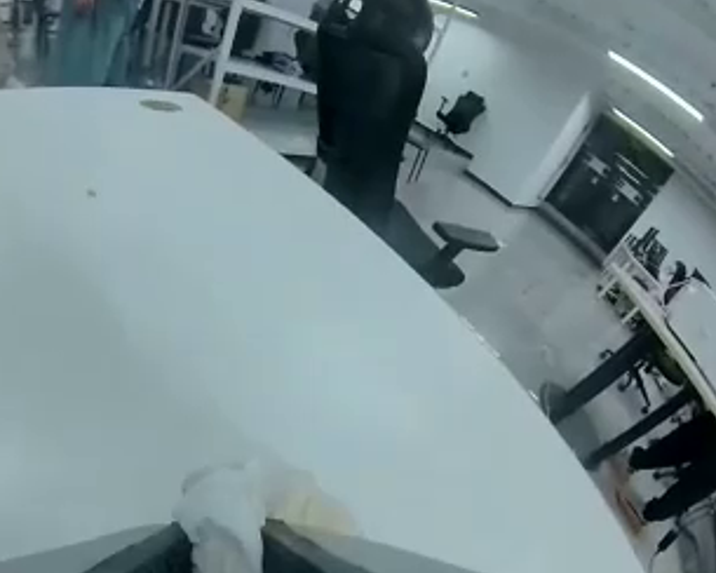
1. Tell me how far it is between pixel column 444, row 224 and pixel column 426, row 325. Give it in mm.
831
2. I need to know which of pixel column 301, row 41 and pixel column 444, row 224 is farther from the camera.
pixel column 301, row 41
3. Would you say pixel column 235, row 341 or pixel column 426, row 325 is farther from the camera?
pixel column 426, row 325
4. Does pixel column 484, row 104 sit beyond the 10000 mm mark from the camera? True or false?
False
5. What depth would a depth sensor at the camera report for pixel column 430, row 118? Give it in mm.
6032
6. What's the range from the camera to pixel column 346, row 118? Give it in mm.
876
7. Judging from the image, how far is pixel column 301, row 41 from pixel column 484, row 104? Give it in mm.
3673
